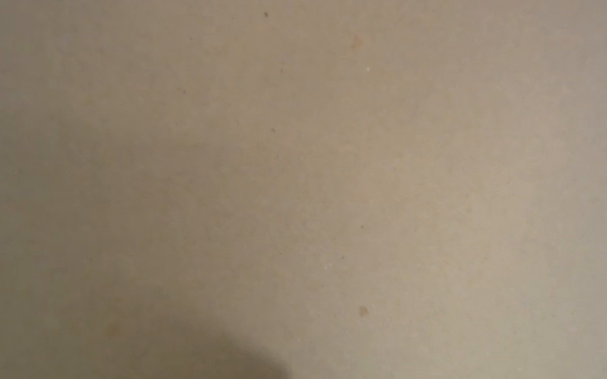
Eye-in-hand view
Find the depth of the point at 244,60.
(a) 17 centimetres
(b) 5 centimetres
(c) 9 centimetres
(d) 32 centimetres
(c)
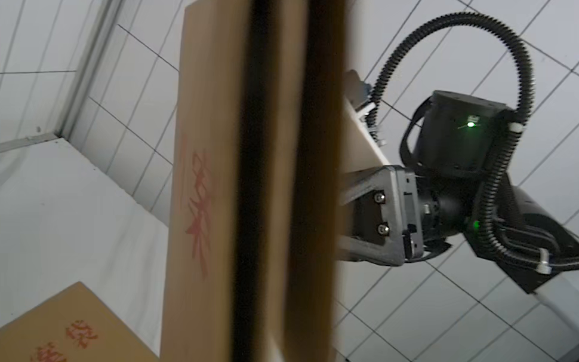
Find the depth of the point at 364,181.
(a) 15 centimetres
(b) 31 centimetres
(b)
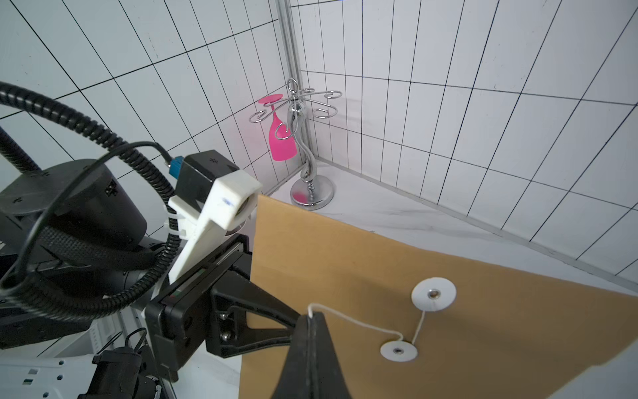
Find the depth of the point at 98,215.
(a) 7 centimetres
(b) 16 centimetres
(b)
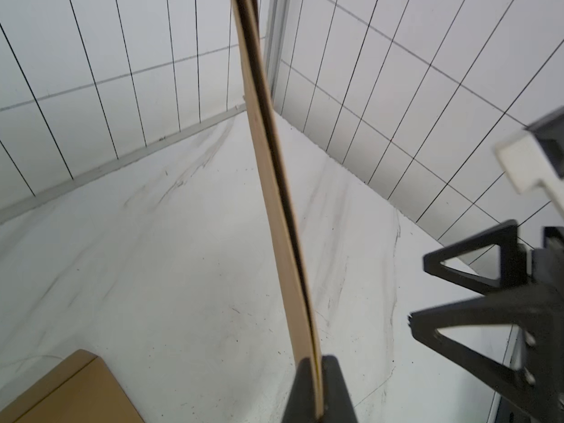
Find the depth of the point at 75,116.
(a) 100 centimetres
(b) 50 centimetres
(b)
